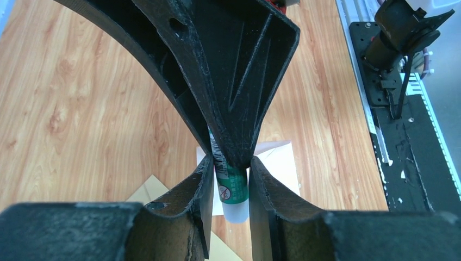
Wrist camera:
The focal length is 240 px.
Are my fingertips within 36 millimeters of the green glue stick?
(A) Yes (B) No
A
